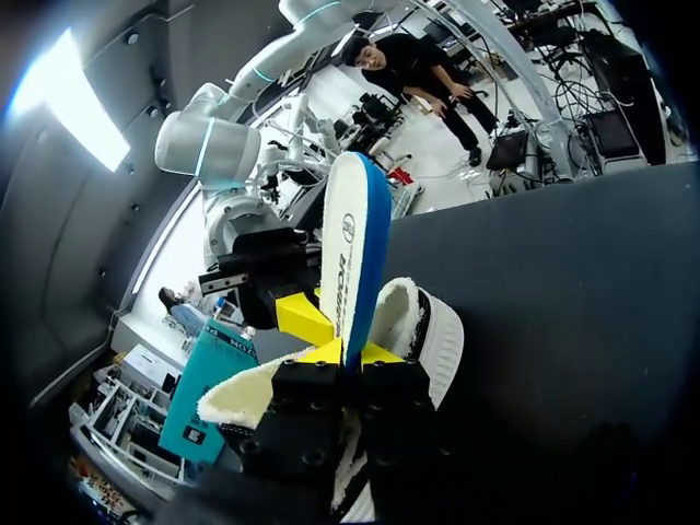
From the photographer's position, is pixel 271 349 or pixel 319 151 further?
pixel 319 151

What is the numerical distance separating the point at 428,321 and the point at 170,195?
16.143ft

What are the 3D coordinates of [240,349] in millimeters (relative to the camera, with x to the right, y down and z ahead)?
(-261, 216, 463)

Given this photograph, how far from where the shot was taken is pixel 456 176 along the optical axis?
5.657ft

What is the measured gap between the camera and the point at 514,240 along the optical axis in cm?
15.0

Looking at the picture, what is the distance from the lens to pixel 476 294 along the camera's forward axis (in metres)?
0.16

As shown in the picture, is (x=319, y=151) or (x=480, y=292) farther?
(x=319, y=151)

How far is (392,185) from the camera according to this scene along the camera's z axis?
1835 millimetres

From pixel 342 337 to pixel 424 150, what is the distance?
3.00 metres

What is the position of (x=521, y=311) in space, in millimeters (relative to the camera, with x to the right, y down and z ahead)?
(109, 35, 117)

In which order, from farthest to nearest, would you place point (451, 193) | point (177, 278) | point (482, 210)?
point (177, 278), point (451, 193), point (482, 210)

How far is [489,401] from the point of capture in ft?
0.33

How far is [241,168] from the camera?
0.30 meters

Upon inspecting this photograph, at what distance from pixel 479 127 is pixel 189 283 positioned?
5.25 metres

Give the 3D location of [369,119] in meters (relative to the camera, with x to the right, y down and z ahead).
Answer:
(0.374, -3.014, 4.435)

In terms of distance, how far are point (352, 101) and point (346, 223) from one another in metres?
6.17

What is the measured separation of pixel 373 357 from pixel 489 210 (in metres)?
0.18

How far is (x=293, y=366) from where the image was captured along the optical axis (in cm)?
8.1

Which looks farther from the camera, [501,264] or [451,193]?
[451,193]

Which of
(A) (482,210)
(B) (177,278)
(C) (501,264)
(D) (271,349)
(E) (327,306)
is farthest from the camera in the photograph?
(B) (177,278)

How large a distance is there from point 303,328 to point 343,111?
5968mm

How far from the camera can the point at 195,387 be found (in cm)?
32.2

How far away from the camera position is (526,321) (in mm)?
110
